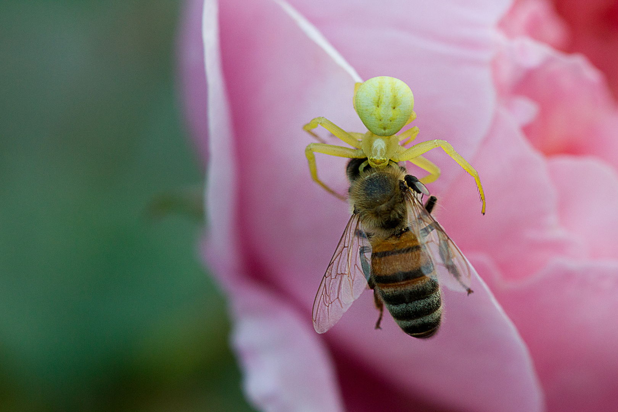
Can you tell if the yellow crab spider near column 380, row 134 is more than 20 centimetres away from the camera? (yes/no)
No.

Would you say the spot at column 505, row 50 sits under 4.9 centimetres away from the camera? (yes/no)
No.

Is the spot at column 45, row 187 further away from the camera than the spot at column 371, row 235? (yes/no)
Yes.

